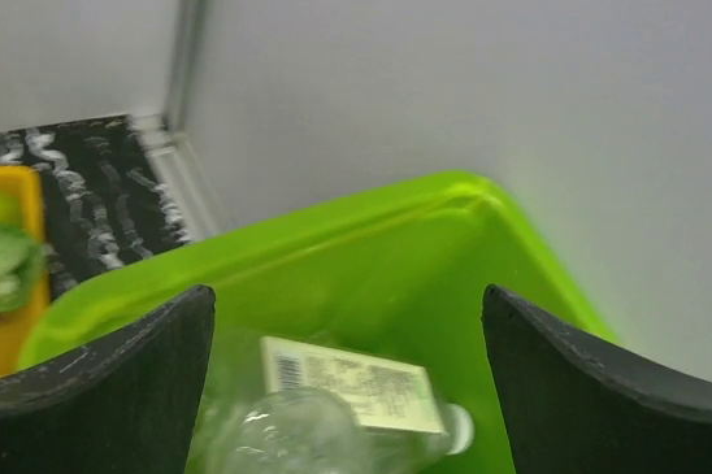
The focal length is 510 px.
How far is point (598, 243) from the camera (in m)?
0.321
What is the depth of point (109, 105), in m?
0.697
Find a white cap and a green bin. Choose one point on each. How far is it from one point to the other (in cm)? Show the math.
White cap: pixel (461, 420), depth: about 40.4 cm
Green bin: pixel (390, 266), depth: about 37.4 cm
Gap across the image: about 13.8 cm
Depth gap = 40.4 - 37.4 = 3.0 cm
Distance = sqrt(gap across the image^2 + depth gap^2) = sqrt(13.8^2 + 3.0^2) = 14.1 cm
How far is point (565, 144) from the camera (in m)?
0.319
